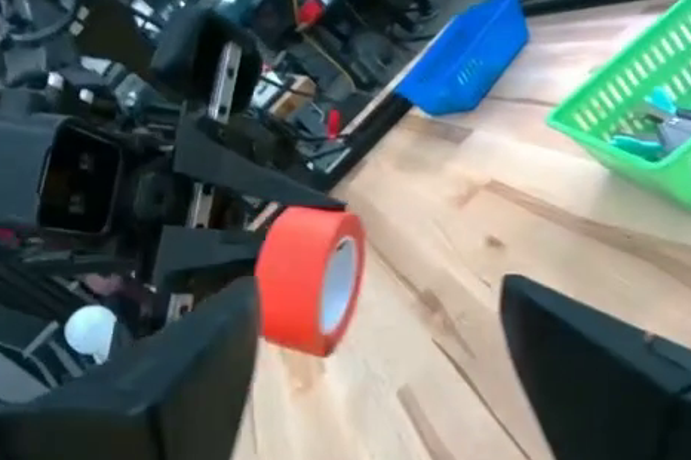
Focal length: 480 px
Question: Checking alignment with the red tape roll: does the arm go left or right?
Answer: left

